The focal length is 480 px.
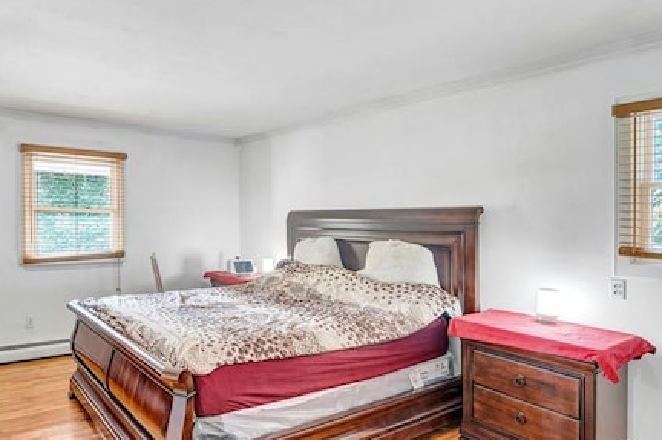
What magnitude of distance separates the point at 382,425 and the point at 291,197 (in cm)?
297

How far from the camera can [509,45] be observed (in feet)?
9.86

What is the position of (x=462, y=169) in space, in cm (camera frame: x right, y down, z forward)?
(97, -38, 379)

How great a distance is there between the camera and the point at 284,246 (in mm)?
5416

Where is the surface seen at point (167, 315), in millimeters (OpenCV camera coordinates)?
(-1098, 637, 3069)

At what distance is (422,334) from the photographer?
3323 mm

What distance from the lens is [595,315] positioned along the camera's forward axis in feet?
10.1

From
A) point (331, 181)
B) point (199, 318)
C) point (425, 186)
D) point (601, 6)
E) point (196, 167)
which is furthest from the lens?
point (196, 167)

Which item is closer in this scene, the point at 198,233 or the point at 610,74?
the point at 610,74

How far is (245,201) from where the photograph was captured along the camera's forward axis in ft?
19.9

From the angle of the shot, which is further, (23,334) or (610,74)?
(23,334)

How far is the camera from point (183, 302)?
3.56m

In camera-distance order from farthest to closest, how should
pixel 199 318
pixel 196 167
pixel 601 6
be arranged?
pixel 196 167 > pixel 199 318 > pixel 601 6

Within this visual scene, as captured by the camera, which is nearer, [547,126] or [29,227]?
[547,126]

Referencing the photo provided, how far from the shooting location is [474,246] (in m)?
3.65

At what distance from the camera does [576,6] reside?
2512 mm

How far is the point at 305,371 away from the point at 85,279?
331 centimetres

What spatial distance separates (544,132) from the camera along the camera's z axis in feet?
11.0

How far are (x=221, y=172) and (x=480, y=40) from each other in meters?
3.85

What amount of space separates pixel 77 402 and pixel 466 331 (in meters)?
2.87

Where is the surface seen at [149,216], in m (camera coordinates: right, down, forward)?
(-2.11, -0.03, 5.32)

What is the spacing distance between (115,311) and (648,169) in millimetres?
3395

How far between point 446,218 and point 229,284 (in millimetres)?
2395
